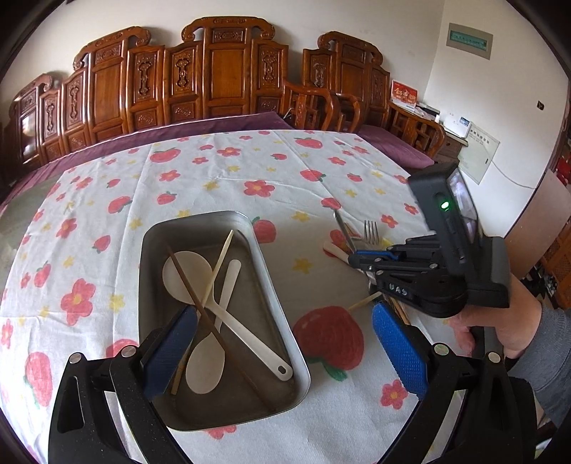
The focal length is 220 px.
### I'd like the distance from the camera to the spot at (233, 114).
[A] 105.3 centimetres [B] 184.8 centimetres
A

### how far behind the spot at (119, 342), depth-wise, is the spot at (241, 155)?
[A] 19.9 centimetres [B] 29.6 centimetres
B

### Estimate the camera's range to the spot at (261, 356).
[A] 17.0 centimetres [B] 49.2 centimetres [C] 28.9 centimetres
A

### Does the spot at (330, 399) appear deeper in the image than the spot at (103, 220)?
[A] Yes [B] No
B

